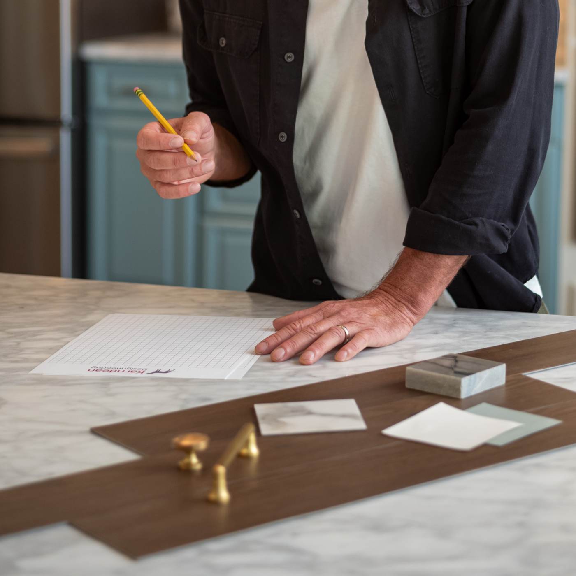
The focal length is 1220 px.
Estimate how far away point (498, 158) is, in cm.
173.0
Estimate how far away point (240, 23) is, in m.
2.001
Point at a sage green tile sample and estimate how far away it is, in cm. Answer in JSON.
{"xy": [515, 417], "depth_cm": 133.8}
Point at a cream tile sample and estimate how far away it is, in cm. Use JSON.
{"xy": [449, 427], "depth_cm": 131.6}
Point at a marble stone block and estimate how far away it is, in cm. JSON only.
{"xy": [456, 375], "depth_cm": 141.0}
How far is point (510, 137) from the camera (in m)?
1.734
